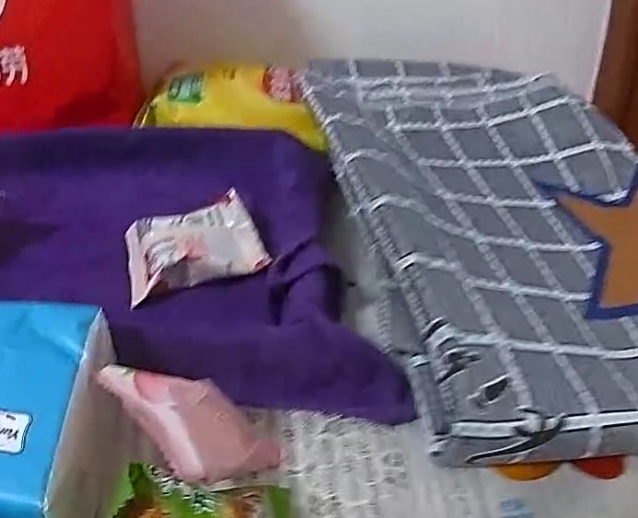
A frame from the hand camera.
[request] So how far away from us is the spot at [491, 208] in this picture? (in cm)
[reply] about 35 cm
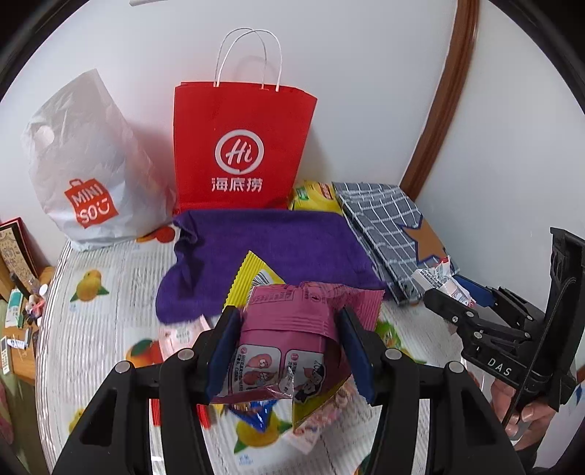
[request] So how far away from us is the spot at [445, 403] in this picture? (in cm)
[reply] about 5 cm
